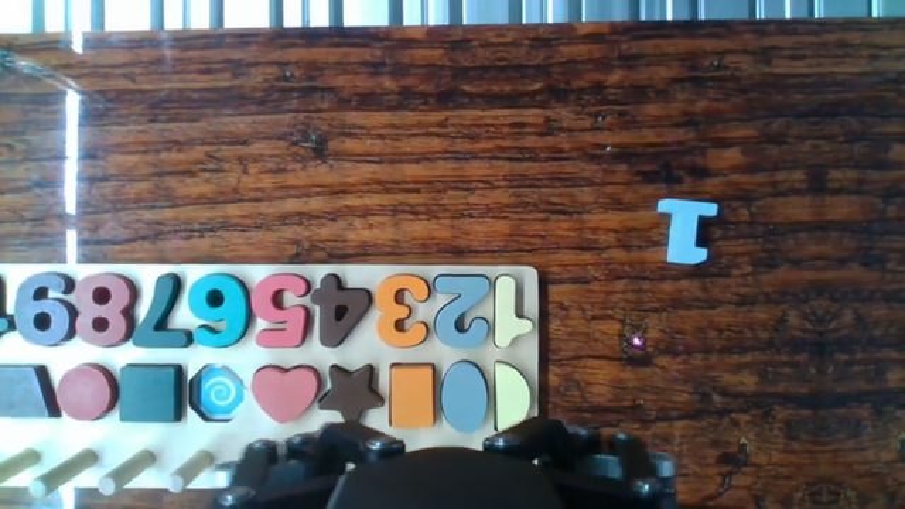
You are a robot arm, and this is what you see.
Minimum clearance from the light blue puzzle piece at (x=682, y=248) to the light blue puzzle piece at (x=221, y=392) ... 11.4 inches
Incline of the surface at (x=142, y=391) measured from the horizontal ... 4°
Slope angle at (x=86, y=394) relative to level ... 2°
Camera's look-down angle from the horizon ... 89°
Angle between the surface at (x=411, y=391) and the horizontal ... 5°
